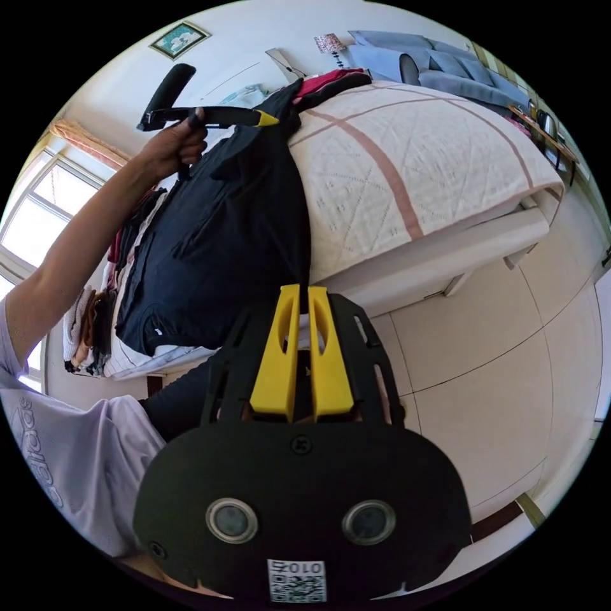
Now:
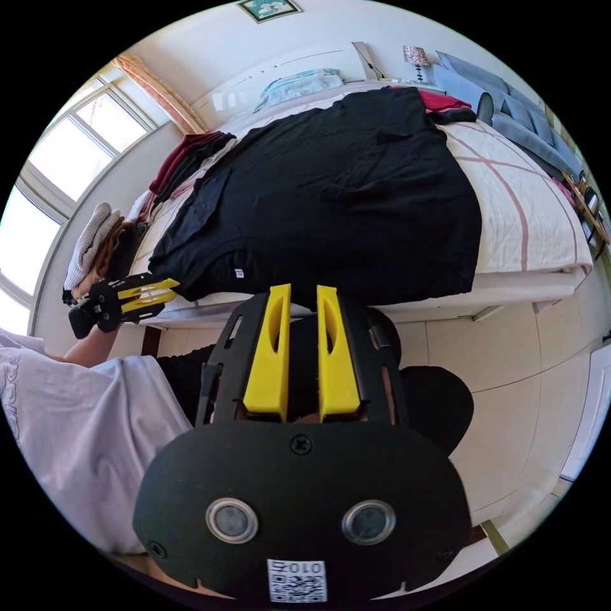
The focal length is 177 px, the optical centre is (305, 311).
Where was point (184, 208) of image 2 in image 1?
[130, 277]
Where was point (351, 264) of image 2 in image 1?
[208, 310]
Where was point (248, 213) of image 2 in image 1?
[153, 281]
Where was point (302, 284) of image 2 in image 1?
[192, 332]
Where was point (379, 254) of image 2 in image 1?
[219, 296]
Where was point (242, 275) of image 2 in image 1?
[160, 332]
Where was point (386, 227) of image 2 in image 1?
[214, 270]
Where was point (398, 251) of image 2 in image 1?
[229, 288]
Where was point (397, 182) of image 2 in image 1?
[217, 219]
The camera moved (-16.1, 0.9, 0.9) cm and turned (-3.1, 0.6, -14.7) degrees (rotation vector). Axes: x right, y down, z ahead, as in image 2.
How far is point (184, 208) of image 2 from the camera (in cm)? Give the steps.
In image 1: (130, 277)
Lens distortion: too large to triangulate
Estimated depth ~ 30.6 cm
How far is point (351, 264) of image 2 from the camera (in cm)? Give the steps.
In image 1: (208, 310)
Lens distortion: too large to triangulate
Estimated depth ~ 18.2 cm
